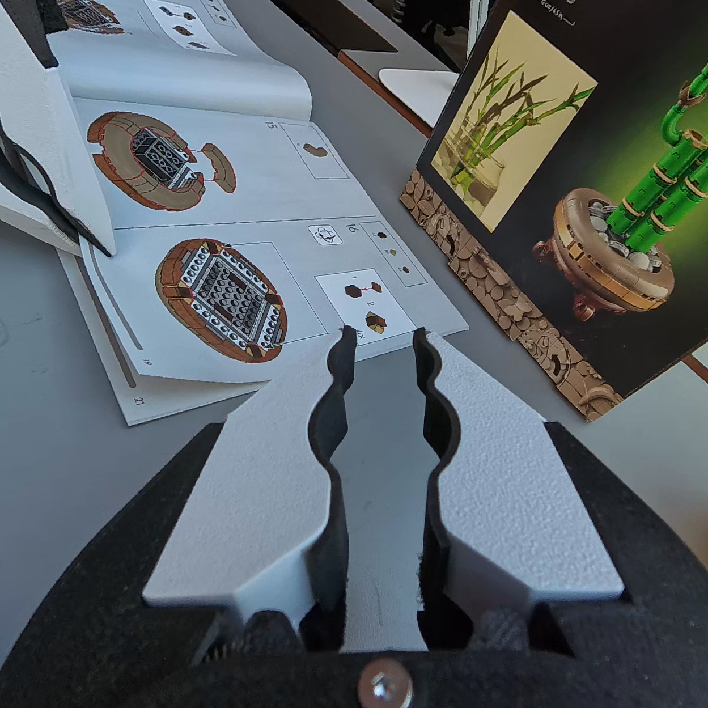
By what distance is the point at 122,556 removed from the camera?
7.1 cm

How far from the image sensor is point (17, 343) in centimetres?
16.8

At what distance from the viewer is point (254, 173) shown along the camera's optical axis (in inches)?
10.79

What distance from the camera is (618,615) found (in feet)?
0.186

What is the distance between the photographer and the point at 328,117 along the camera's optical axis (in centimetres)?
35.0

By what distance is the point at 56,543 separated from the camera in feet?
0.444

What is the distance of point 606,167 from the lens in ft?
0.667

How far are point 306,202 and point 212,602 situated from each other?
0.806 feet

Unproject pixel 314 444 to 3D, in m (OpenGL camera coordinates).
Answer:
(-0.007, -0.018, -0.090)

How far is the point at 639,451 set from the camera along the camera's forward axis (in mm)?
243

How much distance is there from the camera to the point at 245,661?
0.053 m

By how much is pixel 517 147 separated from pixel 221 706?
257mm

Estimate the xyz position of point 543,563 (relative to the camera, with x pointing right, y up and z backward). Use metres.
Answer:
(0.028, -0.031, -0.064)

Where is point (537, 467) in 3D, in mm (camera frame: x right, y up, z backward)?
(34, -21, -80)

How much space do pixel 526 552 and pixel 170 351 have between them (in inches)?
6.09
